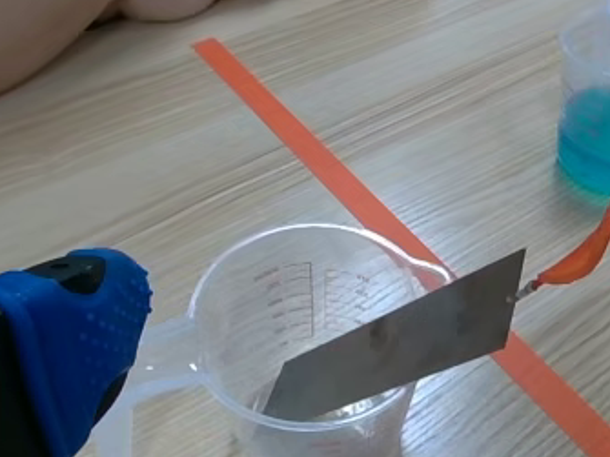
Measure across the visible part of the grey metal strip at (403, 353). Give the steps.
Actual size: about 2.3 cm
Endpoints: (386, 315), (416, 380)
Apparent size = sqrt((416 - 386)^2 + (380 - 315)^2) = 72 px
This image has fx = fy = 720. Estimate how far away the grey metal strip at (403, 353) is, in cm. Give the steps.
Distance from the camera = focal length * actual size / apparent size = 720 * 2.3 / 72 = 23.0 cm
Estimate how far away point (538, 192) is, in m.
0.441
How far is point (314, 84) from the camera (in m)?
0.506
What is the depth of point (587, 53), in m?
0.435
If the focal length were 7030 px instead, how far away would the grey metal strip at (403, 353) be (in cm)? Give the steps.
Distance from the camera = focal length * actual size / apparent size = 7030 * 2.3 / 72 = 224.6 cm
